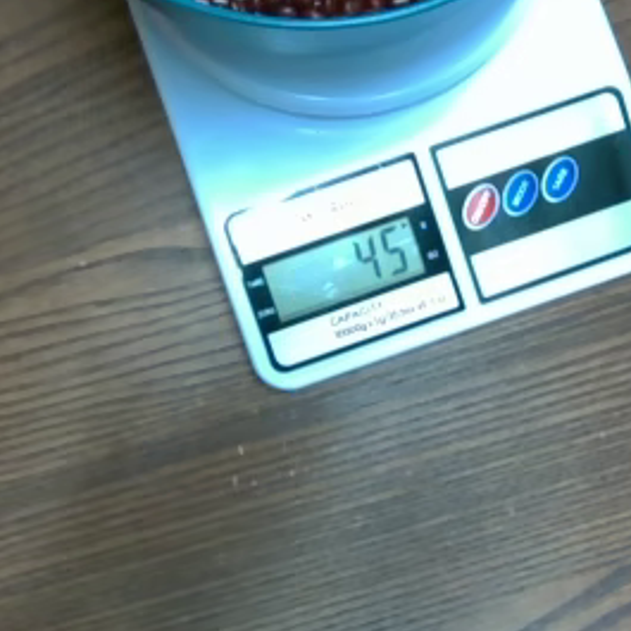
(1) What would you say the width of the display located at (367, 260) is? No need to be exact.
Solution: Looks like 2 centimeters.
